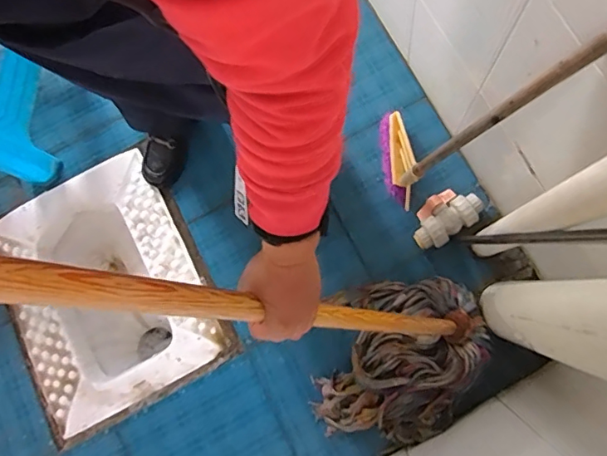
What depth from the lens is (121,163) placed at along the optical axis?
3.834 ft

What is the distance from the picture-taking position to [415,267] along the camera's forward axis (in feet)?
3.45

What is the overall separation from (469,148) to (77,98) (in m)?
0.89

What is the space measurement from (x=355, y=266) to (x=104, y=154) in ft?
2.05

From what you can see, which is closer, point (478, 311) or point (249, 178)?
point (249, 178)

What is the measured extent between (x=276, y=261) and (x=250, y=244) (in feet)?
2.03

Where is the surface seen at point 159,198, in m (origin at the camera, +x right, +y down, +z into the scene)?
(-0.315, -0.070, 1.156)

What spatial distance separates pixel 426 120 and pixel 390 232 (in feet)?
0.84

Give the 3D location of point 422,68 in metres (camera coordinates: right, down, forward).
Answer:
(0.246, -0.330, 1.014)

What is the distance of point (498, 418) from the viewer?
904 mm

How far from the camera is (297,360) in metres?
1.06

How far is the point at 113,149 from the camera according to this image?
3.899ft

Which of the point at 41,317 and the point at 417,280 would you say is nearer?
the point at 417,280

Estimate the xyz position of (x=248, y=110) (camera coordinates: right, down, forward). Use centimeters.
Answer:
(-3.7, -8.0, 34.5)

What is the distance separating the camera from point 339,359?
104.2 cm

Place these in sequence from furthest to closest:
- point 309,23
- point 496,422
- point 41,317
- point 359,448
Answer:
point 41,317
point 359,448
point 496,422
point 309,23

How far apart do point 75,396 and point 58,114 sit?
2.035 ft

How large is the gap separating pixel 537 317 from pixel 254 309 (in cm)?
38.0

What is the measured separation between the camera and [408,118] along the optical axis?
1092 mm

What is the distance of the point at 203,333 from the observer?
1.11 m

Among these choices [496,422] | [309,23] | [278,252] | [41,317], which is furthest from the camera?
[41,317]

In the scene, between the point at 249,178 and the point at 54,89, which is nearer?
the point at 249,178

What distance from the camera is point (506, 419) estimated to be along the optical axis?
2.933 feet
